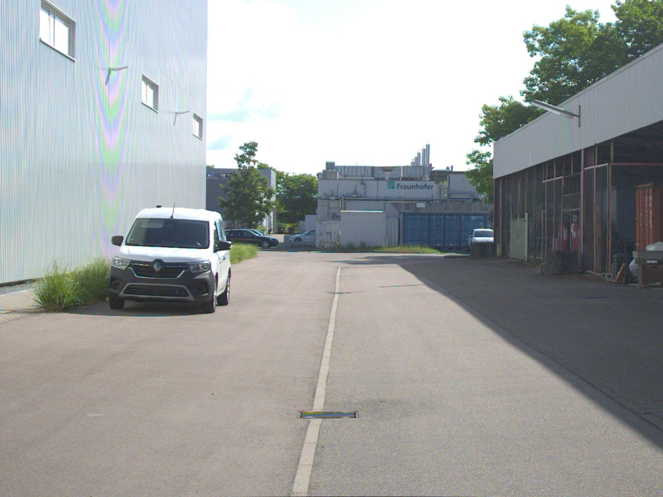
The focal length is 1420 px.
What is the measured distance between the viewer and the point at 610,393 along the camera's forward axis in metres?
12.8

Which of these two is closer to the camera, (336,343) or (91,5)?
(336,343)

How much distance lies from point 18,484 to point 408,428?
3.74 m

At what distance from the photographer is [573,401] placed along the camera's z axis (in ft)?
40.2

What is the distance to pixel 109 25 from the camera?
39759 millimetres

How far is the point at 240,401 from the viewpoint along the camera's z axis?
12.8 m

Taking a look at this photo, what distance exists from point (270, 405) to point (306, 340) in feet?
22.9

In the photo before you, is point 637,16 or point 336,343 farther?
point 637,16

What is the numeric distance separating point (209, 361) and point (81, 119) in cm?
2073

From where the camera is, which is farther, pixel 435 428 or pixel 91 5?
pixel 91 5

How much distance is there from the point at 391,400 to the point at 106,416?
109 inches

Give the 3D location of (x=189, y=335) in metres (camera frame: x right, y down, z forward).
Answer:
(-1.96, 1.19, 19.66)

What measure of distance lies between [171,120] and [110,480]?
4515 centimetres

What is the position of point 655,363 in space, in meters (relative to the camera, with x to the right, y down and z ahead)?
(3.52, 1.24, 15.36)

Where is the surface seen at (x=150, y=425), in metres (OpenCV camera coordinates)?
(-1.42, 1.38, 11.15)

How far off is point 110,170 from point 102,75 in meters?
2.86

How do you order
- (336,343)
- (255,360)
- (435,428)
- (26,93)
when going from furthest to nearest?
(26,93)
(336,343)
(255,360)
(435,428)

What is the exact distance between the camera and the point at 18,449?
9.60m

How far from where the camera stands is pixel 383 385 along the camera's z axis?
14.2 meters

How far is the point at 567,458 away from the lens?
30.9 ft

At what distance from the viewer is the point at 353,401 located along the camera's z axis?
43.2 ft

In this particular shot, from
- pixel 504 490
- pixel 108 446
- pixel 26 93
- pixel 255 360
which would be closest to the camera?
pixel 504 490

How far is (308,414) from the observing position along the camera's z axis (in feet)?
40.0
